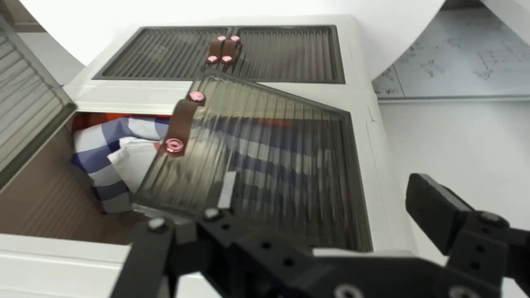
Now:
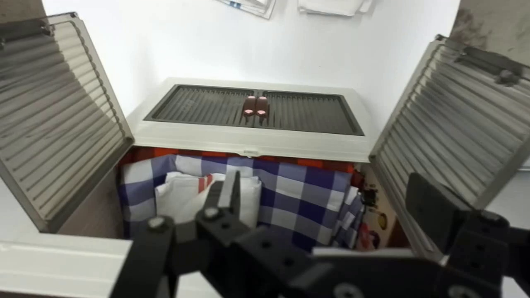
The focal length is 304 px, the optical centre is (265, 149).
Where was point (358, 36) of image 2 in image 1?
out of view
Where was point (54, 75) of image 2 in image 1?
out of view
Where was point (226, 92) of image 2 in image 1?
[196, 33]
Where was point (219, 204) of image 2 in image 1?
on the gripper
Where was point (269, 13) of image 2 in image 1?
out of view
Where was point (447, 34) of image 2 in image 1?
out of view
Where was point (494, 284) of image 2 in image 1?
on the gripper
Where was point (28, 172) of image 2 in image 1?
out of view
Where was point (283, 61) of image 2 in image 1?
out of view
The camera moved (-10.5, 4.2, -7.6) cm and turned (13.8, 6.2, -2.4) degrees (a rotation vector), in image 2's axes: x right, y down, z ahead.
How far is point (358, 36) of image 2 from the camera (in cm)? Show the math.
Same point in image 1: out of view, so can't triangulate
Depth by eye ≈ 68.6 cm
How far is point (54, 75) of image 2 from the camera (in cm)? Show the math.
Same point in image 1: out of view, so can't triangulate
Depth by eye ≈ 35.2 cm
